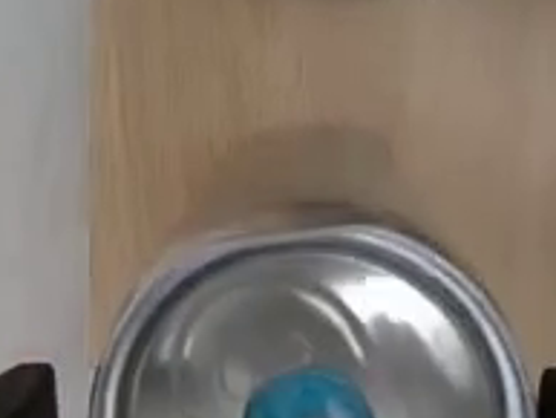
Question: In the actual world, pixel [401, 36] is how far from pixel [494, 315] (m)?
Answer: Approximately 0.137 m

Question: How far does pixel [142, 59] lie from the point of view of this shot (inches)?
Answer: Approximately 9.3 in

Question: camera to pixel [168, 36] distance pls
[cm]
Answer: Approximately 23.5 cm

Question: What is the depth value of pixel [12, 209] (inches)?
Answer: Approximately 11.2 in

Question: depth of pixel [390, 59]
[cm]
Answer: Approximately 23.5 cm

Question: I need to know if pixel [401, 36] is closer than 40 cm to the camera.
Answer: Yes

